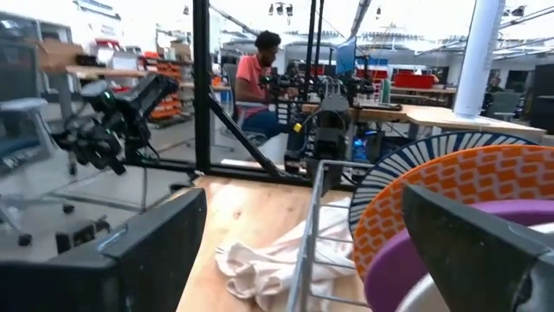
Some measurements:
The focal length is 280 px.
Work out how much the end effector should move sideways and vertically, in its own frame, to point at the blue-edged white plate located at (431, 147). Right by 13.5 centimetres; down by 2.9 centimetres
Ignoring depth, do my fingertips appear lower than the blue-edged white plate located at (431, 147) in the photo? Yes
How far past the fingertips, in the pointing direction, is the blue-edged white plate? 15.2 centimetres
